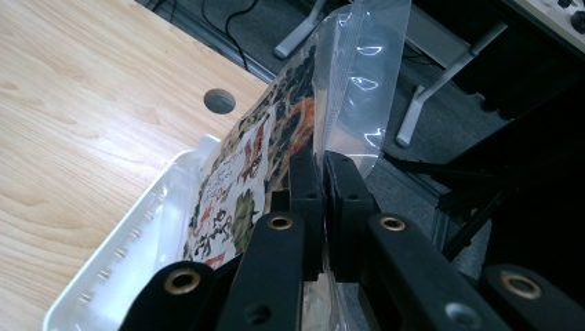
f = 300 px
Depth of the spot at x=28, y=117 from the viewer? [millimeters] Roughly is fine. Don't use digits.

three hundred sixty-five millimetres

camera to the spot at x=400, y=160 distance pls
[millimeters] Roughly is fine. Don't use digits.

one thousand three hundred thirty-two millimetres

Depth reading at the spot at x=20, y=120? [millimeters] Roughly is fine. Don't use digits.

three hundred sixty-one millimetres

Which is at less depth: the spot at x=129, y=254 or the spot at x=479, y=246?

the spot at x=129, y=254

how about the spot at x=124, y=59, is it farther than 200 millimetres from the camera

yes

